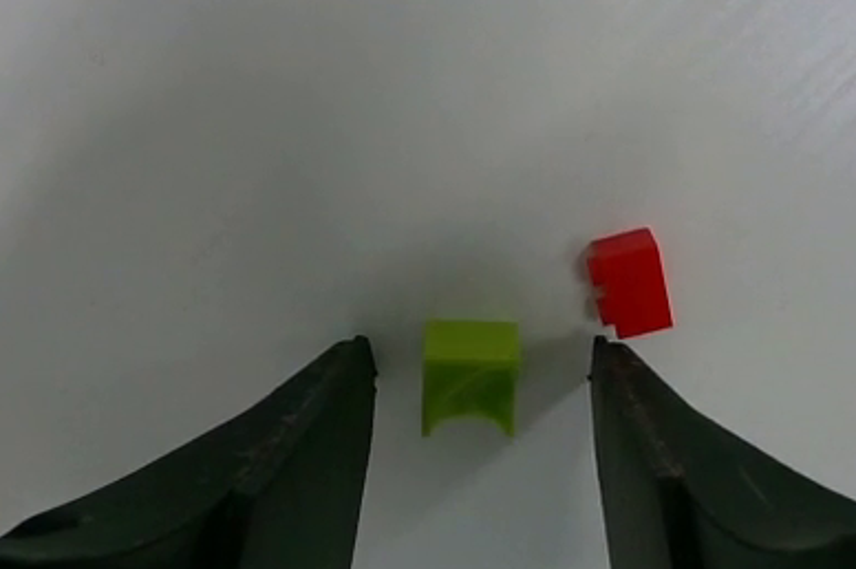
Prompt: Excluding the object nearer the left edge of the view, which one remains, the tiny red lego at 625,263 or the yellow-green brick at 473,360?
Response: the tiny red lego

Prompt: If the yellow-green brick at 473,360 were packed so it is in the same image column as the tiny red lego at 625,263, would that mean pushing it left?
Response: no

